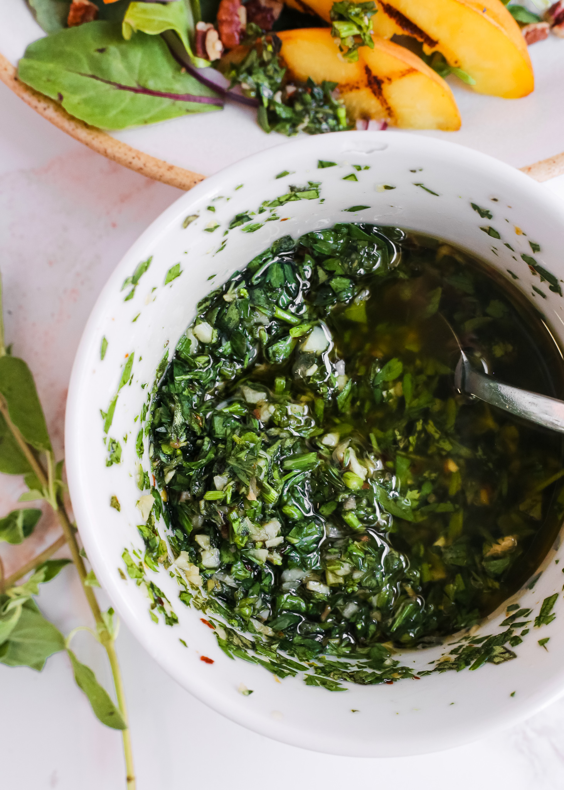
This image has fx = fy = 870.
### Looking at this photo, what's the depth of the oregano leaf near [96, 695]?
Estimated at 9.6 inches.

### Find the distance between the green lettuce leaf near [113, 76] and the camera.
About 9.8 inches from the camera.

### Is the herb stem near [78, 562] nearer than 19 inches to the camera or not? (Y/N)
Y

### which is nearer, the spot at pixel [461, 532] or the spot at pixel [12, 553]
Looks like the spot at pixel [461, 532].

